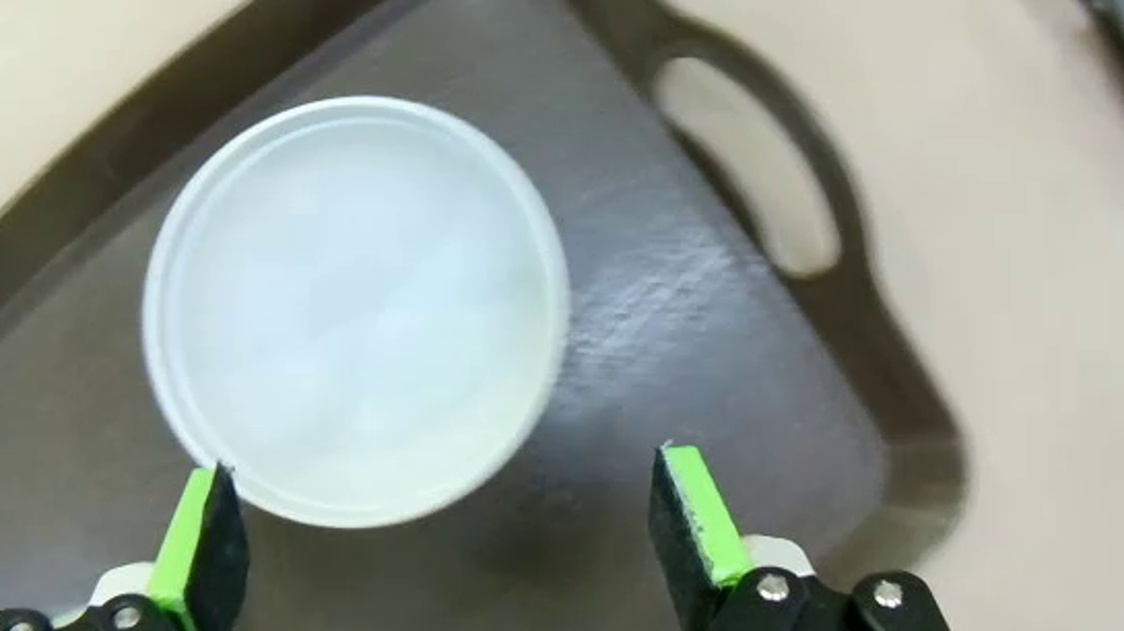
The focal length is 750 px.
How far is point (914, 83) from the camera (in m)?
0.25
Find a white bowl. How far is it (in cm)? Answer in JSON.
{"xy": [353, 306], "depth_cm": 23.5}
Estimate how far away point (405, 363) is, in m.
0.23
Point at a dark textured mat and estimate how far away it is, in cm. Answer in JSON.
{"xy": [681, 353], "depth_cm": 23.6}
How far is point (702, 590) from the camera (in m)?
0.10
